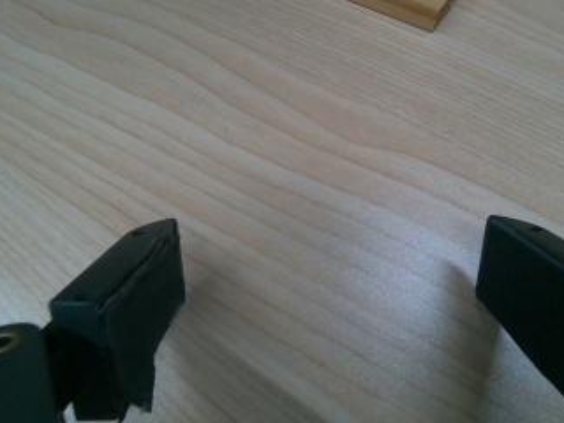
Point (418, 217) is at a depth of 115 mm.
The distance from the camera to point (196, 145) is 131 mm.
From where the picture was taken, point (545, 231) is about 76 mm away.
